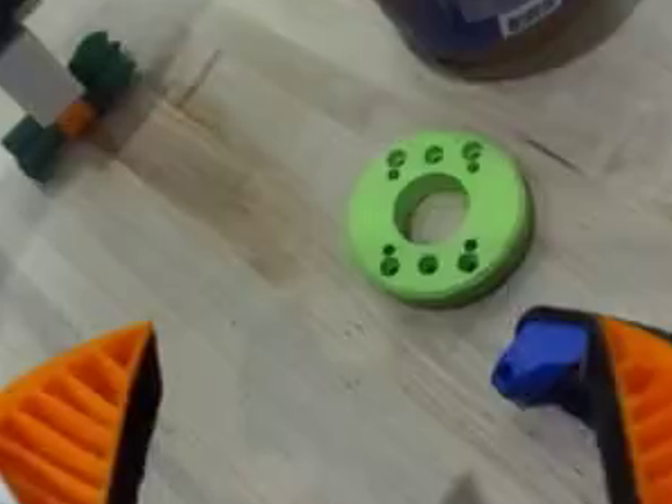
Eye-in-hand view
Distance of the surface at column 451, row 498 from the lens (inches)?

14.2

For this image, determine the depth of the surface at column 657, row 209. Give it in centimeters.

37.4

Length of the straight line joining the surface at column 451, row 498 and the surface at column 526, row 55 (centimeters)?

22.7

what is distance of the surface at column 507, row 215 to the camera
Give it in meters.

0.380

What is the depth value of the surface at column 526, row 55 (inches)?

16.9

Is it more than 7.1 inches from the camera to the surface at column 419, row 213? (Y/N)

Y.

